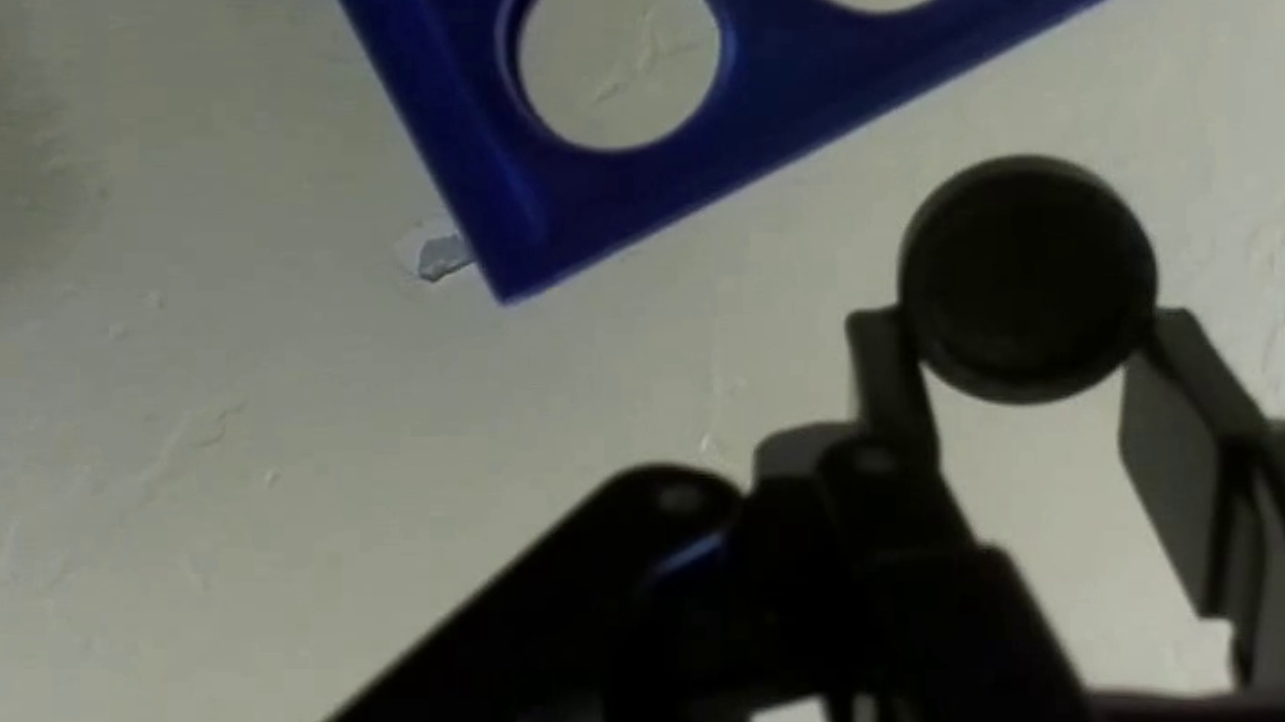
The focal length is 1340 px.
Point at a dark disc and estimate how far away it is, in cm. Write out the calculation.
Position in the image: (1031, 275)
Opposite edges: (898, 280), (1156, 280)
Apparent size = 1156 - 898 = 258 px
True size ≈ 3.2 cm
Depth = focal length * true size / apparent size = 1340 * 3.2 / 258 = 16.6 cm
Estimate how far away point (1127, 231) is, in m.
0.169
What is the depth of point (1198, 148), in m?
0.329
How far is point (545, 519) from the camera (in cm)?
30.5
